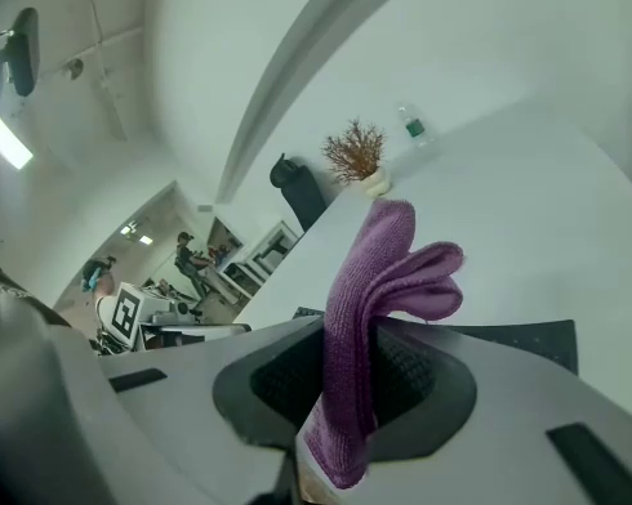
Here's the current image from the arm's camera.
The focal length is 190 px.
Tell me which of point [234, 215] and point [445, 199] is more distant from the lens. Reply in plain English.

When point [234, 215] and point [445, 199] are compared by camera distance, the farther is point [234, 215].

Is point [307, 249] further away from the camera than point [347, 238]? Answer yes or no.

yes

Where along the depth axis is point [488, 111], counting from the camera? Answer in millimetres. No need to be exact. Reply in plain English.

Point [488, 111] is at a depth of 424 mm.

Checking: how far is point [223, 247] from my camera right now? Answer in millimetres. No need to be exact. Reply in plain English.

Along the camera's viewing axis, point [223, 247] is 3972 mm out.

